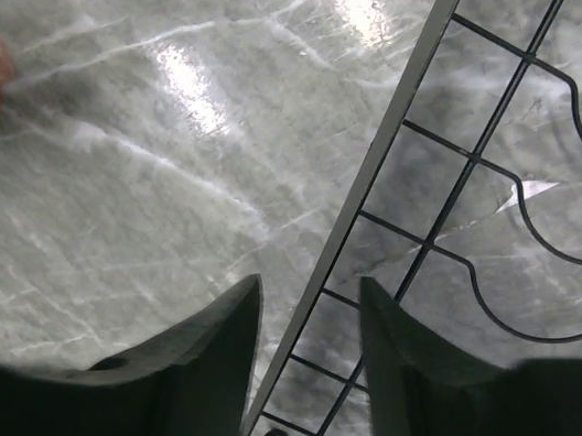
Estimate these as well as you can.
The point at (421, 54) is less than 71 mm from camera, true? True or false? False.
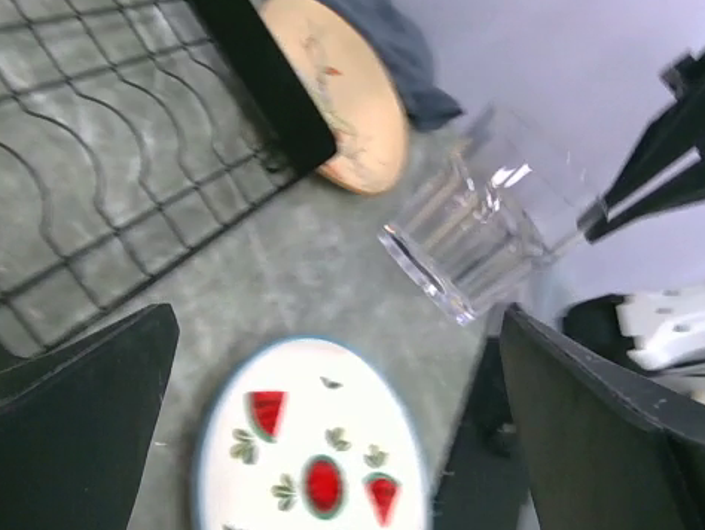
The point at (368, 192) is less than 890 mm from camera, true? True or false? True.
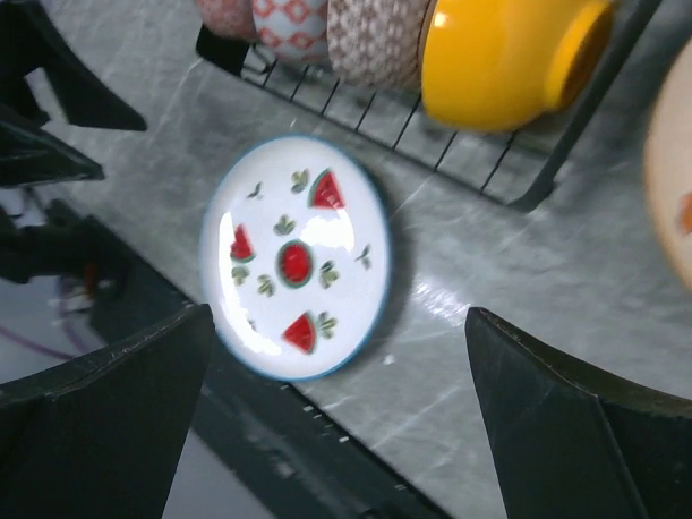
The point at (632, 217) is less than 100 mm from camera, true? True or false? False.
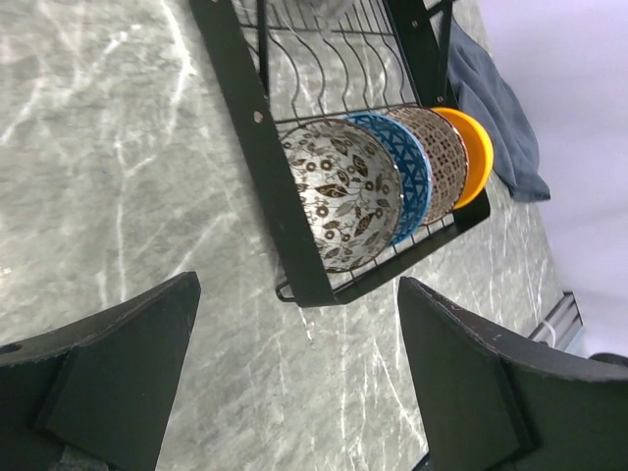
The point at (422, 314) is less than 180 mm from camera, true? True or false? True.
